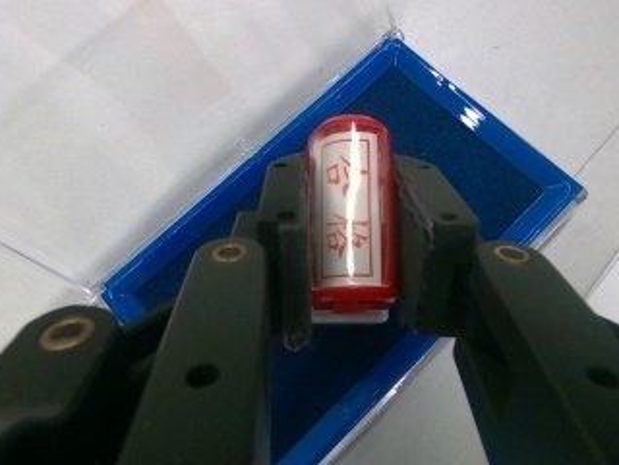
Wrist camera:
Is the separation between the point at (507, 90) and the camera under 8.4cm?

no

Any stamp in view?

yes

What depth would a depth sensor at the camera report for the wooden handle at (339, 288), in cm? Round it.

not found

